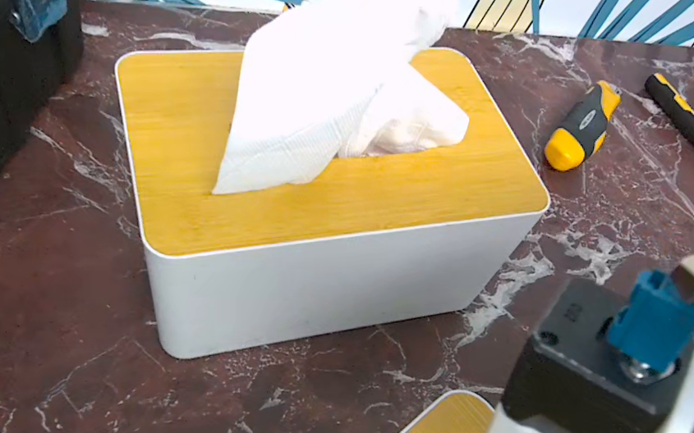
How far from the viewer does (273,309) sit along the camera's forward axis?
0.938 ft

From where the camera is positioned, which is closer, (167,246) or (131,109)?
(167,246)

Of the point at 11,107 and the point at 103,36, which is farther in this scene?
the point at 103,36

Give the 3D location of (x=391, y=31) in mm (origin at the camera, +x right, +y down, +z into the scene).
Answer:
(16, -64, 227)

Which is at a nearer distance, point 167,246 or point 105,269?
point 167,246

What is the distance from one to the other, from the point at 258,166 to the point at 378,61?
6.1cm

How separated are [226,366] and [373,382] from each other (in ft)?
0.28

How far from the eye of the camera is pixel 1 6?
29.5 centimetres

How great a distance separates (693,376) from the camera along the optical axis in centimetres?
13.4

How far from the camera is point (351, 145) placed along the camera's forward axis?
0.29m

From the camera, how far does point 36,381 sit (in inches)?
10.71

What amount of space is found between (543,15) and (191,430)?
0.55 m

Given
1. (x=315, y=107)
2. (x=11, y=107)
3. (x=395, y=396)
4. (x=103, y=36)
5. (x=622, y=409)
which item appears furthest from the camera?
(x=103, y=36)

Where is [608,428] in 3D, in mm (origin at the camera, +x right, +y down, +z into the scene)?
(61, 47, 126)

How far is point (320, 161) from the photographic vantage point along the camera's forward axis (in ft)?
0.85

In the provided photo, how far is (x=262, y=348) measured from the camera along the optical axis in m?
0.32

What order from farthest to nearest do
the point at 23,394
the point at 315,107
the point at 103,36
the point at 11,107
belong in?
the point at 103,36
the point at 11,107
the point at 23,394
the point at 315,107

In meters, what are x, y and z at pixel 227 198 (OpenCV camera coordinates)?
(-0.056, -0.006, 0.255)

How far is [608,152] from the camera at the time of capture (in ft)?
1.69

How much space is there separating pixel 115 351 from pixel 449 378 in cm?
19.7

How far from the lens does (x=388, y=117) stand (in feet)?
0.91

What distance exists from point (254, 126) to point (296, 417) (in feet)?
0.52

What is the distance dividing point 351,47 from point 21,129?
25.5cm
